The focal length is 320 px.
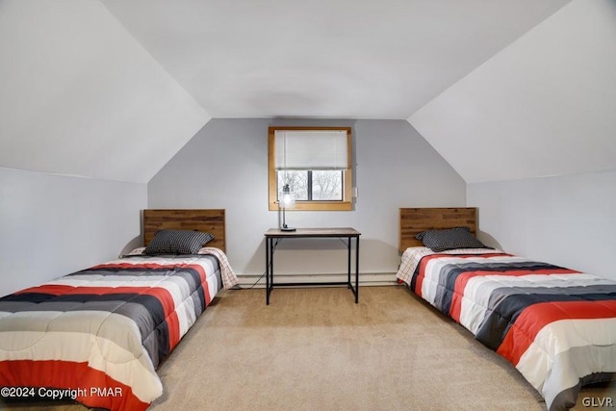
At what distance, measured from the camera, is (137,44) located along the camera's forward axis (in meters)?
2.22

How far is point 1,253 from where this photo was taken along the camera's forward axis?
2158 millimetres

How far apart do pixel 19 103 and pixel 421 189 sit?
3.98 m

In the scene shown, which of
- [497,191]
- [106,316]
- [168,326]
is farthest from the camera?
[497,191]

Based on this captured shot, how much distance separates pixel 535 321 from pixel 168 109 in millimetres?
3458

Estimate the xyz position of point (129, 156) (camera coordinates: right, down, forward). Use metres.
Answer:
(-1.86, -0.51, 3.34)

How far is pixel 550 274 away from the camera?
2648 mm

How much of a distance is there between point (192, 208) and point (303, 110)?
187 centimetres

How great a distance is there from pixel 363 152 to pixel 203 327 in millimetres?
2768

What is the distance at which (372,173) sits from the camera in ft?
13.7

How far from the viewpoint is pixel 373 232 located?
4176 mm

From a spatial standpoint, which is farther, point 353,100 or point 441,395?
point 353,100

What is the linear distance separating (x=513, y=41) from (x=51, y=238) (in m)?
3.75

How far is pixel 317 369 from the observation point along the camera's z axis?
2188 millimetres

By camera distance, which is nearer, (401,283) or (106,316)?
(106,316)

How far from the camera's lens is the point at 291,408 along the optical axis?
5.85 ft

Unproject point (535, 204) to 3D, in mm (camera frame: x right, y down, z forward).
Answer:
(2309, -10, 3242)

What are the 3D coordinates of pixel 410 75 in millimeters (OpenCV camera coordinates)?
(892, -1131, 2783)

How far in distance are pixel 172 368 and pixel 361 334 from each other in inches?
58.4

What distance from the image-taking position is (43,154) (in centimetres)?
237

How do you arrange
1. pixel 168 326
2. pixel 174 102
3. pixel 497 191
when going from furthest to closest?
1. pixel 497 191
2. pixel 174 102
3. pixel 168 326

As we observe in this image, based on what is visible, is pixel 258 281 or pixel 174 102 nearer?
pixel 174 102

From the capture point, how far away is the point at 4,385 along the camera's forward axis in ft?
5.30
